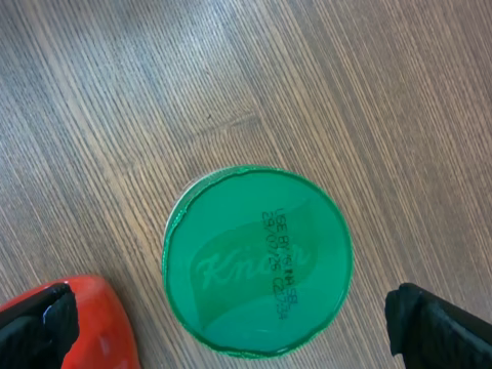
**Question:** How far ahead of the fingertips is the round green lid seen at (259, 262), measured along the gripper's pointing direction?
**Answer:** 19 millimeters from the fingertips.

